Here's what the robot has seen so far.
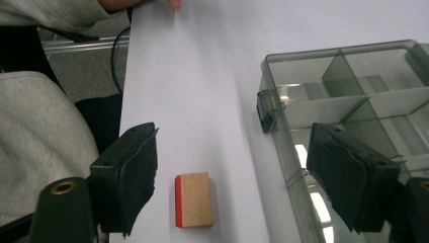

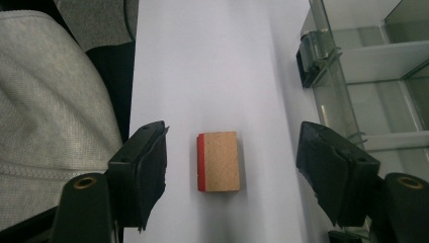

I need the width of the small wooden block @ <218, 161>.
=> 2.4 centimetres
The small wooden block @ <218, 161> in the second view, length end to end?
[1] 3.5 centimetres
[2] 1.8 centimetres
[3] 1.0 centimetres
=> 1
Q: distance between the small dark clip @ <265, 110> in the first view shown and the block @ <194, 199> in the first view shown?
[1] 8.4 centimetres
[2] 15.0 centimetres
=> 1
